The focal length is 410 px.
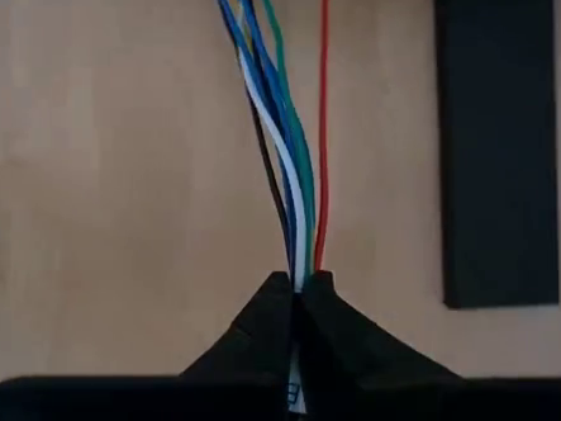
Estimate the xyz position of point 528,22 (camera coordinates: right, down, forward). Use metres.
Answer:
(0.112, -0.085, 0.192)

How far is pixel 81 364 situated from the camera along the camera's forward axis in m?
0.178

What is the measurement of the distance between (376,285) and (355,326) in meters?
0.120

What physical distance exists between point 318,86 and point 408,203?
0.067 metres

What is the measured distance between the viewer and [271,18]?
185 mm

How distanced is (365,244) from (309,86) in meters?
0.075

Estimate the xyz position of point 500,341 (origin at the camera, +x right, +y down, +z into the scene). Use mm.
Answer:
(102, 61, 194)

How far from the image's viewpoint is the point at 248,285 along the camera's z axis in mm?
185

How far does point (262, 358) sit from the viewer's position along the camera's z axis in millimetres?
61

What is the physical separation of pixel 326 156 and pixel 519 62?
0.098 m

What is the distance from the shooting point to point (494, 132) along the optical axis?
0.629 feet

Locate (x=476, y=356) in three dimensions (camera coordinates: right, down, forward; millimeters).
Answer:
(91, 68, 193)

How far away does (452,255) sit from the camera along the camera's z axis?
0.190 metres

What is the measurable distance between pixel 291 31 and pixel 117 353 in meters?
0.165

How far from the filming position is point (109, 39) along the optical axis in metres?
0.180

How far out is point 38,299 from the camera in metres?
0.177

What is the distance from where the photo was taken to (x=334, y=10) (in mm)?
188

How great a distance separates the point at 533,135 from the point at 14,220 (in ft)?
0.780
